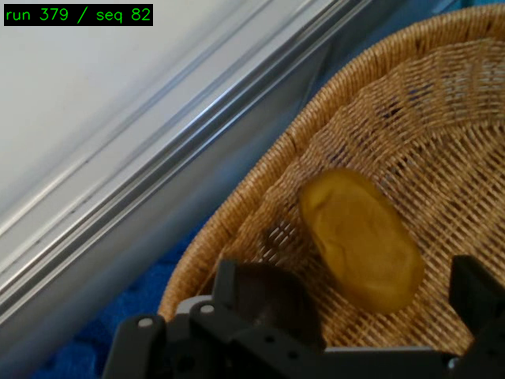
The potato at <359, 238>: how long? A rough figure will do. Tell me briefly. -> About 9 centimeters.
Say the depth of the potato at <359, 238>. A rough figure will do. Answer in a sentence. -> The potato at <359, 238> sits about 27 centimeters away.
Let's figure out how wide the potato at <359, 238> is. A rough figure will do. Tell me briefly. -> The potato at <359, 238>: about 5 centimeters.
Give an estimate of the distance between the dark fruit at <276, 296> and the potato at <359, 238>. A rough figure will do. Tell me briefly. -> Best guess: 6 centimeters.
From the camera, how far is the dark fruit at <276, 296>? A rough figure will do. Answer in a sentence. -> It's 26 centimeters away.
